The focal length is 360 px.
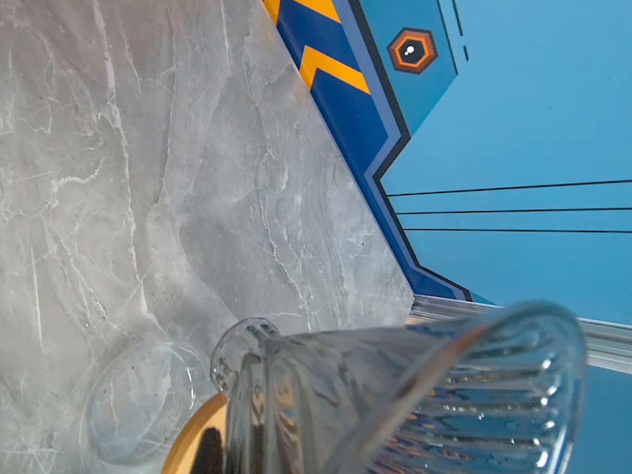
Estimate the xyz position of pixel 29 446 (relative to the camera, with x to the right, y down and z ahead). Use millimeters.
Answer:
(-193, 133, 205)

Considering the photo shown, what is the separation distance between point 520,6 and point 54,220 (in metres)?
0.396

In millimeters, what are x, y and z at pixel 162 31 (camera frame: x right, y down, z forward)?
(-127, -159, 277)

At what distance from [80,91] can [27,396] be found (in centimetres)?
20.2

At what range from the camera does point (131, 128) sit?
257 mm

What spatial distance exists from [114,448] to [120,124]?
238mm

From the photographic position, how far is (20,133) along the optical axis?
0.198m

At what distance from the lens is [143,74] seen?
26.4 centimetres

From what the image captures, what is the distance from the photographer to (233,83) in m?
0.338

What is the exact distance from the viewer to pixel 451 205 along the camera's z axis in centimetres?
52.9

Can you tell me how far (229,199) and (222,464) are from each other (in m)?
0.284

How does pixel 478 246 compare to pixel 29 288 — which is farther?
pixel 478 246

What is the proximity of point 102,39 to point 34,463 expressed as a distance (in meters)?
0.286

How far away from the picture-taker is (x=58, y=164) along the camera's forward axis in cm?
21.6

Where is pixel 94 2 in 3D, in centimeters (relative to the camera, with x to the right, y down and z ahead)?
(-16.0, -15.9, 23.3)

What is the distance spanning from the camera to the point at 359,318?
1.776 feet

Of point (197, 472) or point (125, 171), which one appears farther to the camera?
point (125, 171)

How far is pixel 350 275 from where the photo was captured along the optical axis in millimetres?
515

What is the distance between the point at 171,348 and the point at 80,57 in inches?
8.83

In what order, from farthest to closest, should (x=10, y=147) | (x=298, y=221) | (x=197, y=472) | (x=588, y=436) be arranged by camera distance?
1. (x=588, y=436)
2. (x=298, y=221)
3. (x=10, y=147)
4. (x=197, y=472)

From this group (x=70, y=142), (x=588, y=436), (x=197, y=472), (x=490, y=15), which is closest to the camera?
(x=197, y=472)

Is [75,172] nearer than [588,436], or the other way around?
[75,172]

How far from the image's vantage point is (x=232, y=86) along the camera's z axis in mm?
336
